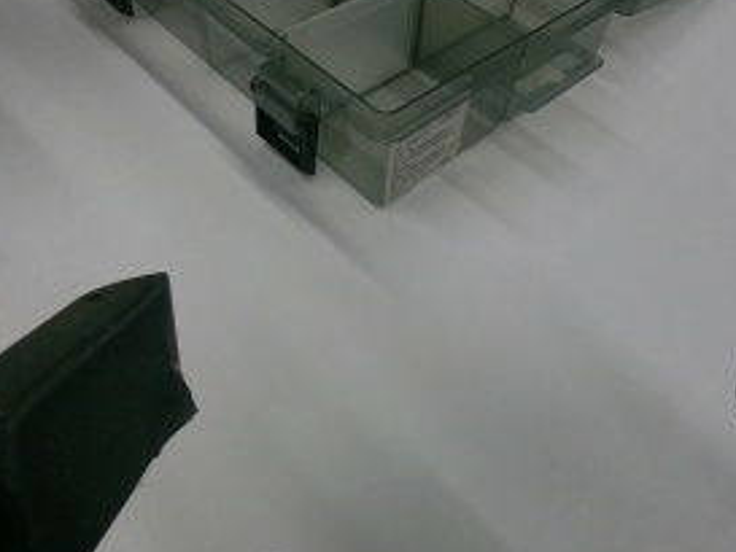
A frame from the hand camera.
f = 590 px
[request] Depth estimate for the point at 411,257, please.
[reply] Approximately 185 millimetres.
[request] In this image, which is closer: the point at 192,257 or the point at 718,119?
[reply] The point at 192,257.
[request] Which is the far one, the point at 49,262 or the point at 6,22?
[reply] The point at 6,22.
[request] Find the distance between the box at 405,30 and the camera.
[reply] Approximately 215 millimetres.
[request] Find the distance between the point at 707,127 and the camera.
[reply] Approximately 224 millimetres.
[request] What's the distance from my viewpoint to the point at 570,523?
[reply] Approximately 142 millimetres.
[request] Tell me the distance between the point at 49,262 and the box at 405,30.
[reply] Approximately 143 millimetres.
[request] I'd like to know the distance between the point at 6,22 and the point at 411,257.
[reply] Approximately 195 millimetres.
